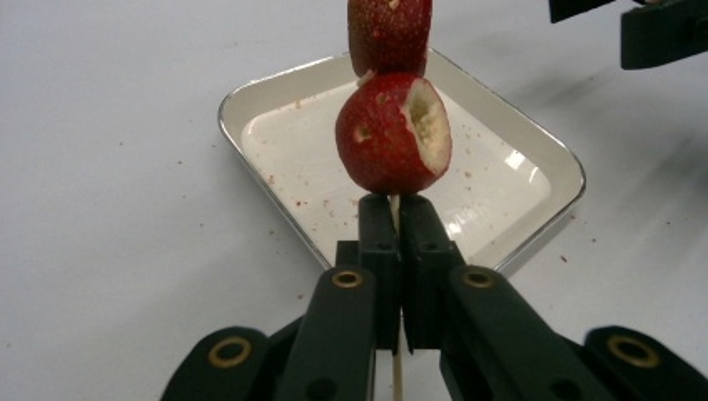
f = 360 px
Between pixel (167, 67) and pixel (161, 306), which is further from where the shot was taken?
Pixel (167, 67) is further.
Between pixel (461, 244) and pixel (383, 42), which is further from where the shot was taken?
Pixel (461, 244) is further.
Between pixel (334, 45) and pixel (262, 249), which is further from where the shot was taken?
Pixel (334, 45) is further.
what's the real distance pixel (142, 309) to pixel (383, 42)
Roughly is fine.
Approximately 5 inches.
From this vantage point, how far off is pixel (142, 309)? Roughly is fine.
Close to 5 inches.
